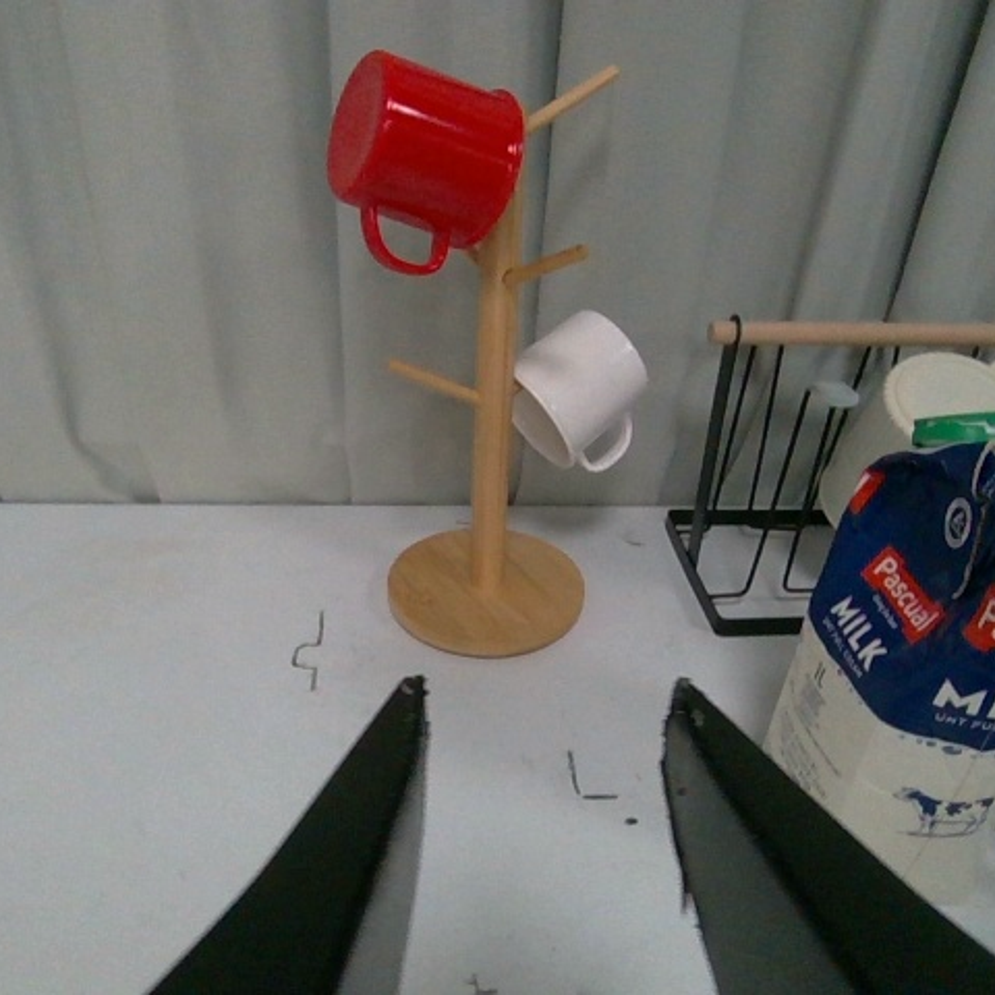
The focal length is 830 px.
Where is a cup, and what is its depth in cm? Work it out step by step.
Position in the image: (583, 378)
Edges: (532, 445), (631, 345)
Span in pixels = √((631 - 532)² + (445 - 345)²) = 141 px
Actual span ≈ 8.5 cm
Depth = focal length × actual span / span in pixels = 830 × 8.5 / 141 = 50.0 cm
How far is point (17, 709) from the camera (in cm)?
45.2
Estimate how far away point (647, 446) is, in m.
0.60
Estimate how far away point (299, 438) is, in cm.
58.8
